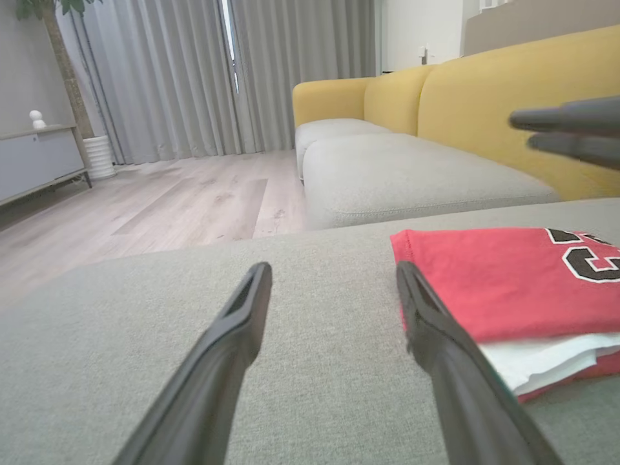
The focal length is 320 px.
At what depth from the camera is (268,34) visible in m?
3.223

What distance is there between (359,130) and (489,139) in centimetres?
90.1

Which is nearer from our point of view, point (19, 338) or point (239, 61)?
point (19, 338)

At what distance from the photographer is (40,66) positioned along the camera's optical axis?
264.6 centimetres

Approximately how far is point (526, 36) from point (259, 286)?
5.214 ft

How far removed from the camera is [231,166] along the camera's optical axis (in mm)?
2909

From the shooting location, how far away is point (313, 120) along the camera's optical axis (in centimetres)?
272.3

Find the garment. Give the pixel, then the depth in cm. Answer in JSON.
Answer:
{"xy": [533, 284], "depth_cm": 23.0}

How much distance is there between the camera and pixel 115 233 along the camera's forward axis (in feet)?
5.302

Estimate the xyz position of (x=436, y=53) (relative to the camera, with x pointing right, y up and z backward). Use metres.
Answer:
(0.789, 1.114, -1.934)

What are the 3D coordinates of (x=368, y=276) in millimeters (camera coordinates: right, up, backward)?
(59, -45, -313)

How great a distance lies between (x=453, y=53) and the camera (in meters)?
1.744

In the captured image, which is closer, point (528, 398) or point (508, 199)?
point (528, 398)

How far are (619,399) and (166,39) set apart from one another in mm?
3969

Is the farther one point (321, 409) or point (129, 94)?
point (129, 94)

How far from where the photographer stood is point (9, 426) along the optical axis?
0.671 feet

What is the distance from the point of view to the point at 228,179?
2.477m

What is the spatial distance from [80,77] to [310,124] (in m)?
2.461
